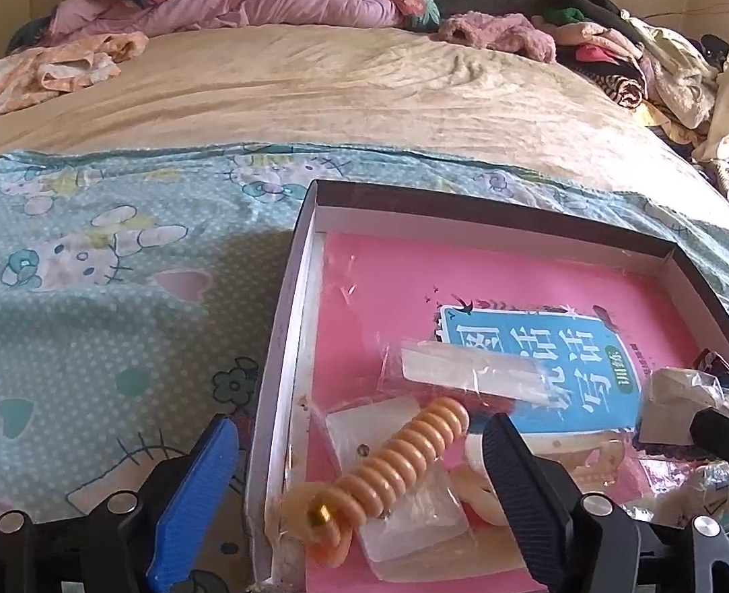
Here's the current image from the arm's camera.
pixel (270, 584) distance to camera - 4 inches
spatial distance pixel (212, 304) to pixel (298, 459) - 4 inches
pixel (212, 304) observed depth - 8 inches
pixel (147, 288) distance to camera - 8 inches
pixel (305, 415) depth value - 7 inches
pixel (97, 92) vs pixel (298, 459) nearer camera - Pixel (298, 459)
measured depth of pixel (649, 352) - 9 inches
true distance pixel (649, 352) to pixel (97, 92) - 31 inches
